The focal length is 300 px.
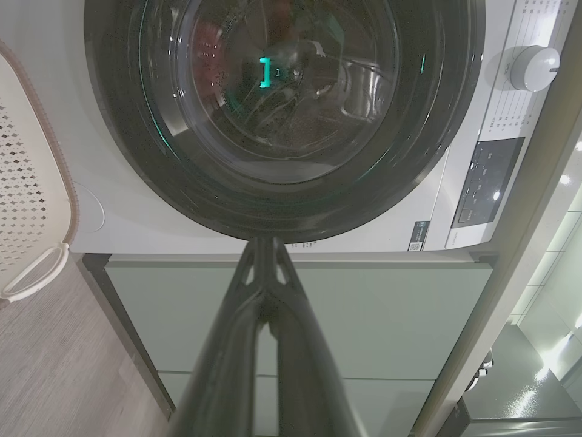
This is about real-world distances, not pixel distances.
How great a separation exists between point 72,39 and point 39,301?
47.4 centimetres

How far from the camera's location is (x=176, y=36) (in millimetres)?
366

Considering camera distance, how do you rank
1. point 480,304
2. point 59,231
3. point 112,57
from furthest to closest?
1. point 480,304
2. point 59,231
3. point 112,57

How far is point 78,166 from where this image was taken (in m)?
0.465

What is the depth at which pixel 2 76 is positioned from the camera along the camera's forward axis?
0.335 meters

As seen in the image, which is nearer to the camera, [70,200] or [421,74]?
[421,74]

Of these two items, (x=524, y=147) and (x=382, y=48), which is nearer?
(x=382, y=48)

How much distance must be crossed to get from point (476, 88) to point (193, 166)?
403 millimetres

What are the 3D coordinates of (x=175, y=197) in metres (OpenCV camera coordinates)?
(-0.177, -0.033, 0.446)

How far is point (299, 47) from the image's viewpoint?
384mm

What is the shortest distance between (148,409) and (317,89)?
3.693 ft

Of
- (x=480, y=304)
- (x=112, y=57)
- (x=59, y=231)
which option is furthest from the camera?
(x=480, y=304)

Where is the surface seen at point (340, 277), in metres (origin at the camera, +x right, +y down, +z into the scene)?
(0.092, 0.110, 0.581)

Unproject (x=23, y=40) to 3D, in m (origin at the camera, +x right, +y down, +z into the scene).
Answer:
(-0.365, -0.243, 0.363)

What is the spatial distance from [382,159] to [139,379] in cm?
98.0

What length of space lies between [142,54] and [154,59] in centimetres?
1.5

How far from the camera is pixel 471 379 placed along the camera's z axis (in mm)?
759

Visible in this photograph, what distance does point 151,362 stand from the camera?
2.660ft

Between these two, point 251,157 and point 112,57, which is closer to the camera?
point 112,57

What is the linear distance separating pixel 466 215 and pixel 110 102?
0.574m

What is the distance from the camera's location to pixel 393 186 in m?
0.441

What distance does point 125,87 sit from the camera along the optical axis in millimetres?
367

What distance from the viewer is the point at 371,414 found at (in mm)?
920
